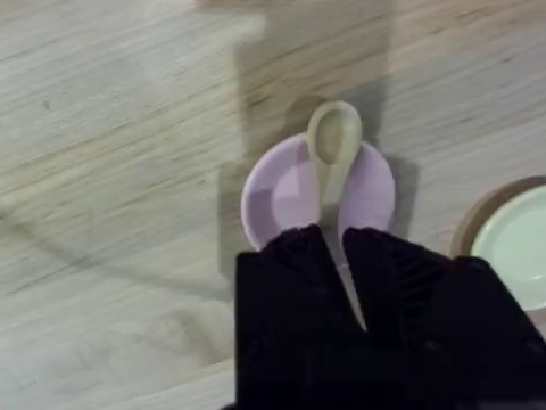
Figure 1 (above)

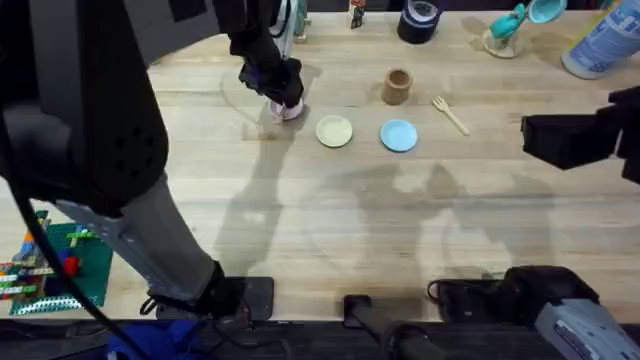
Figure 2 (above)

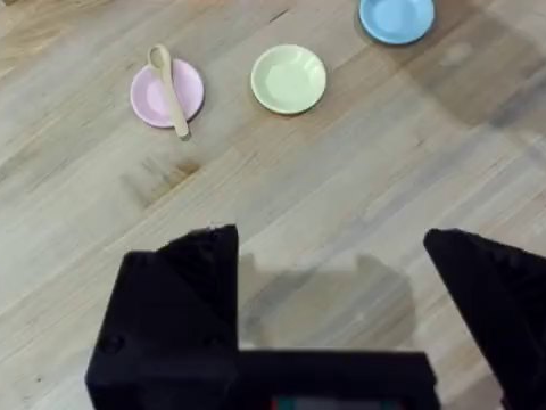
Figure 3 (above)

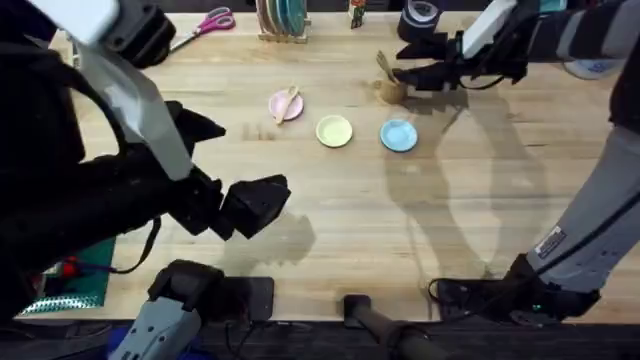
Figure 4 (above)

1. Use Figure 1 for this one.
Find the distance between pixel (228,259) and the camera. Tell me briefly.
23.4 cm from the camera.
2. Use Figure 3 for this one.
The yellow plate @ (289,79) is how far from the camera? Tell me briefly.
Around 45.1 cm.
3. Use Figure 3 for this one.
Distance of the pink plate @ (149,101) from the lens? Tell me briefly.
It's roughly 44.0 cm from the lens.
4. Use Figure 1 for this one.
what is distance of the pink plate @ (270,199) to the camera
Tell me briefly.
Roughly 21.8 cm from the viewpoint.
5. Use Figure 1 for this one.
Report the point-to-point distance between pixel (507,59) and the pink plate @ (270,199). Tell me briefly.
13.3 cm or so.
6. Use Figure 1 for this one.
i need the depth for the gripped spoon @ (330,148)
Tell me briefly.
20.4 cm from the camera.
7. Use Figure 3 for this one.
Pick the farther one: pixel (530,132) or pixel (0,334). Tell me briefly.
Pixel (530,132).
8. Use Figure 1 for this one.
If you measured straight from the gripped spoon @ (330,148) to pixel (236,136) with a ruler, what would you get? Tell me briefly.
I get 4.7 cm.
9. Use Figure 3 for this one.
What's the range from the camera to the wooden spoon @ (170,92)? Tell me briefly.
The camera is 44.1 cm from the wooden spoon @ (170,92).
